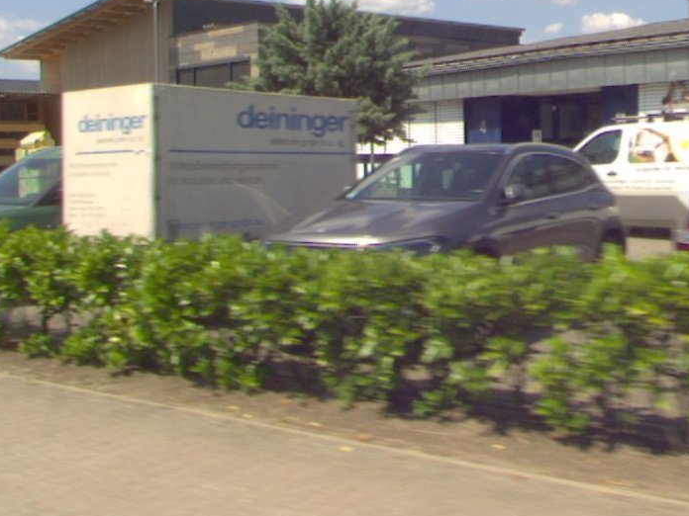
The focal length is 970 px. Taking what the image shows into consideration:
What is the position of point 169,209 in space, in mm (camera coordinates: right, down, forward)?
(-1499, -429, 8935)

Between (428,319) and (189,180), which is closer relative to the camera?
(428,319)

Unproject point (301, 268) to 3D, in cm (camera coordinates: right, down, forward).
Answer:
(-24, 6, 609)

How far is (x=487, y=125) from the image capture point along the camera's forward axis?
900 inches

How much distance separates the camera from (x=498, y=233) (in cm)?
758

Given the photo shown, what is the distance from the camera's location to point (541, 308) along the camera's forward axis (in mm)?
4825

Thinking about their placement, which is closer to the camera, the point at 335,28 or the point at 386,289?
the point at 386,289

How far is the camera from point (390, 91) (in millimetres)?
19837

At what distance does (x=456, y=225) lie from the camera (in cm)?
720

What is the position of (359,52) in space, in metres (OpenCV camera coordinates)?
(0.32, -3.94, 19.32)

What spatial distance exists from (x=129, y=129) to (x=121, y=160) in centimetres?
29

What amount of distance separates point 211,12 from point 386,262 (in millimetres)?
44147

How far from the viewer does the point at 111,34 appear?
170 ft

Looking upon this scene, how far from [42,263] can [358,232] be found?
2.51 m

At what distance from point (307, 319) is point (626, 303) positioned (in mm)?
2113

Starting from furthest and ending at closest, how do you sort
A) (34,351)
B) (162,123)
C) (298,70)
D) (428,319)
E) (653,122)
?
(298,70)
(653,122)
(162,123)
(34,351)
(428,319)

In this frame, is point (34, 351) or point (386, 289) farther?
point (34, 351)

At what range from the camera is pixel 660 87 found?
18136 millimetres

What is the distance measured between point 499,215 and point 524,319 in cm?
273

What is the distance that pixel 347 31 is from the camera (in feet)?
65.0

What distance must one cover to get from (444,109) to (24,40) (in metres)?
36.9

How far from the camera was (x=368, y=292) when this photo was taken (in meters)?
5.50

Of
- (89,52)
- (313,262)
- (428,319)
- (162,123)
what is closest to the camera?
(428,319)
